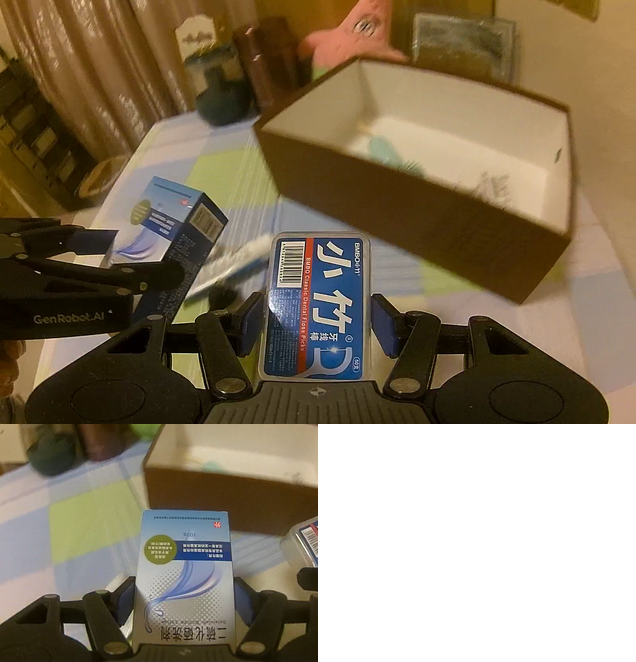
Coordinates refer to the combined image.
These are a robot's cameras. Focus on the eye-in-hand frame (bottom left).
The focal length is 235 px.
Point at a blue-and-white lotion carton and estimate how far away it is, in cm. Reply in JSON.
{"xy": [185, 576], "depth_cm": 14.0}
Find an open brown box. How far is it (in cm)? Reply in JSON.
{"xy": [253, 502], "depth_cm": 31.2}
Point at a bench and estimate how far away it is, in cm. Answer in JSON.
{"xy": [34, 530], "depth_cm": 36.9}
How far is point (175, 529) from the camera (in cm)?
15.6
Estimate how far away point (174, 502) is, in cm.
33.9
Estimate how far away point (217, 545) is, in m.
0.15
